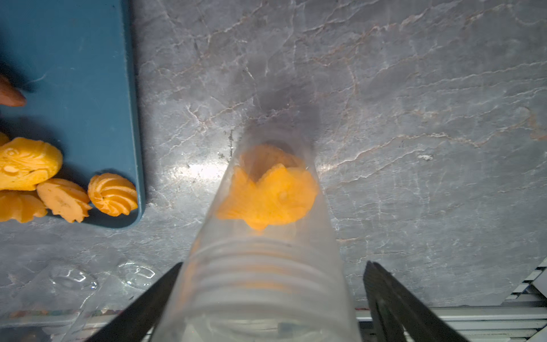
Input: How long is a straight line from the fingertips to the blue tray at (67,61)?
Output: I estimate 18.4 cm.
